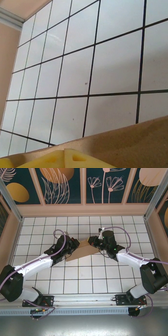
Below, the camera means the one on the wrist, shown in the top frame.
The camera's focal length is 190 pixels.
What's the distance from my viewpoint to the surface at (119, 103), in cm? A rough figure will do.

29

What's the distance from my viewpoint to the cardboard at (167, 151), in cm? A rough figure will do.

7

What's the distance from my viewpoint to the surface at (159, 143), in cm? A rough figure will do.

7

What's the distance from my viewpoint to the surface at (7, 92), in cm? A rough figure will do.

65

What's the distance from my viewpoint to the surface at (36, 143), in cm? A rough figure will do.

43

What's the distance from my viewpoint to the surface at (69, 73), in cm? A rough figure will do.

41

